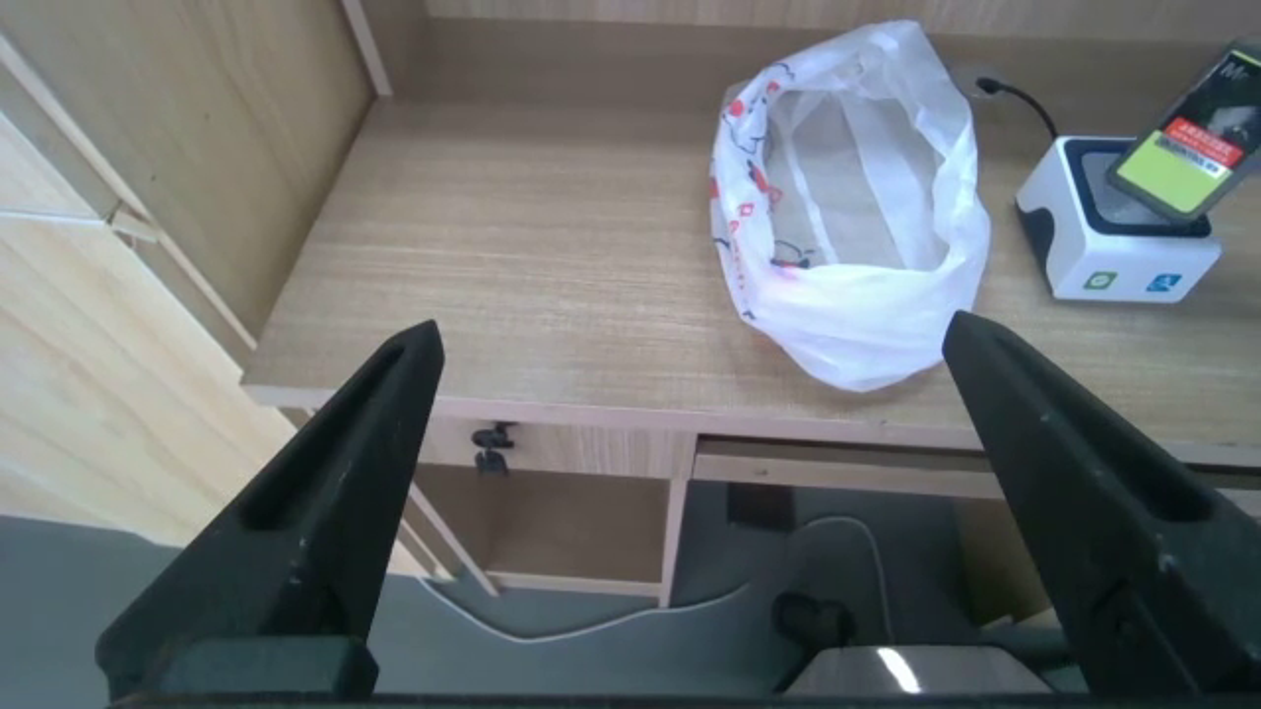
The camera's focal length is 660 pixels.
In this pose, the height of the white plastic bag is 0.09 m.
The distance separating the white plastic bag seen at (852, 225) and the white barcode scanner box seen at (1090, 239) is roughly 0.16 m.
